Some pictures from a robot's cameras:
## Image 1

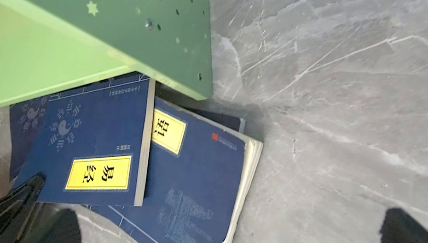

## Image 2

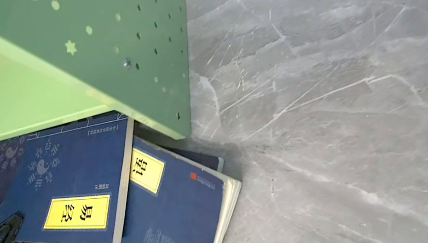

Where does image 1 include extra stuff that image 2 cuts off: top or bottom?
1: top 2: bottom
2
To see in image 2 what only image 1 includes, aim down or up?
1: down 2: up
1
